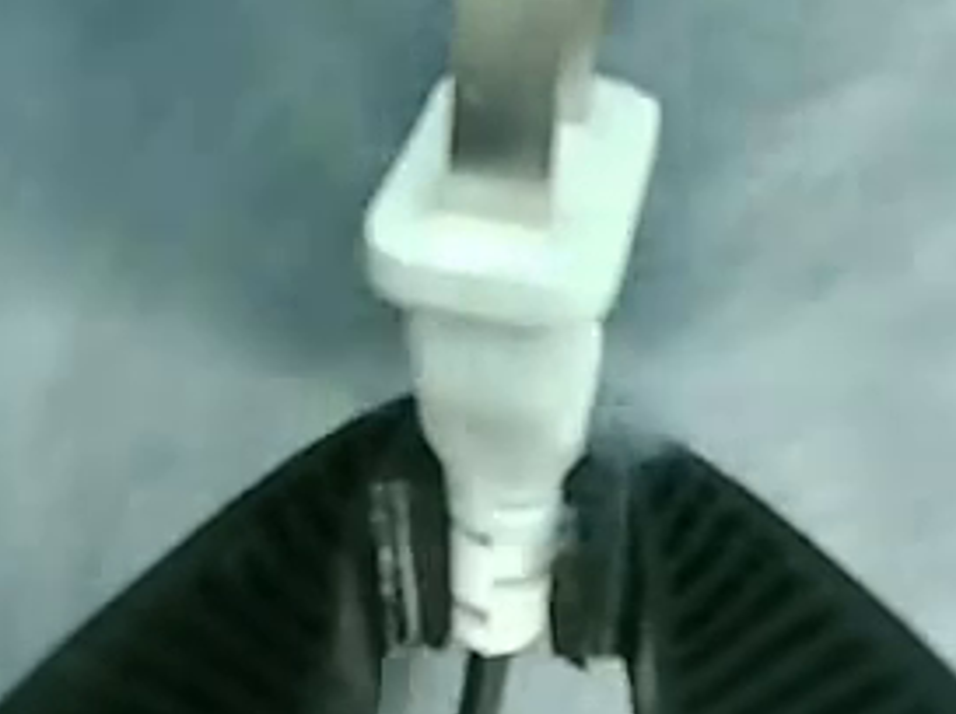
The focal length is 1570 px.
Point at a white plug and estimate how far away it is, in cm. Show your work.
Pixel: (502, 215)
Edges: (366, 237), (618, 295)
Apparent size = √((618 − 366)² + (295 − 237)²) = 259 px
True size ≈ 1.5 cm
Depth = focal length × true size ÷ apparent size = 1570 × 1.5 ÷ 259 = 9.1 cm
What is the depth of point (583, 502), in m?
0.119
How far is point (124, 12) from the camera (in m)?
0.115
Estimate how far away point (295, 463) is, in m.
0.116
